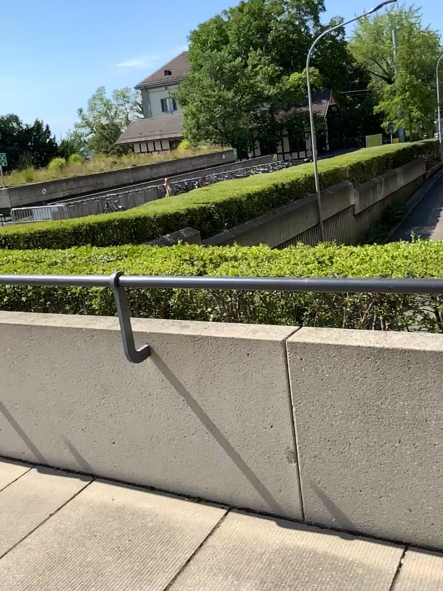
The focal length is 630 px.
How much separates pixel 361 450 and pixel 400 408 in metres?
0.24

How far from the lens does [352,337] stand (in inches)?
90.3

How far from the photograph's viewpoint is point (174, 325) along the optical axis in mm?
2696

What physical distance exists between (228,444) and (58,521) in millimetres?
812

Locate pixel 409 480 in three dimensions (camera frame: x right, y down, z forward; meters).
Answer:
(0.69, 0.68, 2.35)

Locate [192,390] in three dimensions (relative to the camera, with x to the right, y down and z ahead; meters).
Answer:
(-0.12, 0.40, 2.70)

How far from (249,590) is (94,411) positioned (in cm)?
114

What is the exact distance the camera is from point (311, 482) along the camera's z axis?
256 centimetres

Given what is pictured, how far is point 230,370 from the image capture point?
2.58 meters

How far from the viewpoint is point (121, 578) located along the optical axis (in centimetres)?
238

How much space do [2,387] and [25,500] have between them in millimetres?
618

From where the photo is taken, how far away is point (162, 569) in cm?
241

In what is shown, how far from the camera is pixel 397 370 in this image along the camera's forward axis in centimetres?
225

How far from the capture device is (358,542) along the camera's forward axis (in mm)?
2458

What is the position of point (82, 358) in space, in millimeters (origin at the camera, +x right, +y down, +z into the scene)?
(-646, 292, 2953)

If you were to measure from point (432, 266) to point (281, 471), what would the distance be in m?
1.24

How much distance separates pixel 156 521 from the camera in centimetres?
271
